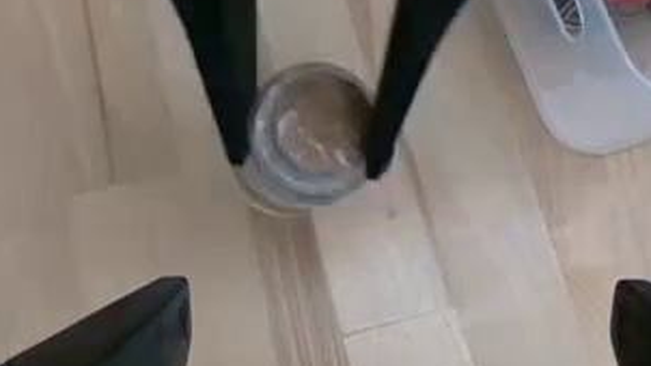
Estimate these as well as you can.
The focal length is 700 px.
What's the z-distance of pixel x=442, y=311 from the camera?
0.276 m
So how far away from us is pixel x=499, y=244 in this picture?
0.284 m
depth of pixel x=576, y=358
0.275 m
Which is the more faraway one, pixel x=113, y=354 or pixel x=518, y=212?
Pixel x=518, y=212
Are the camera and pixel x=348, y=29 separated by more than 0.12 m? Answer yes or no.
Yes
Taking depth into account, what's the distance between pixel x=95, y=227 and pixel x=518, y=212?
0.171 m
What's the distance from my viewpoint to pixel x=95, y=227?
0.275 m
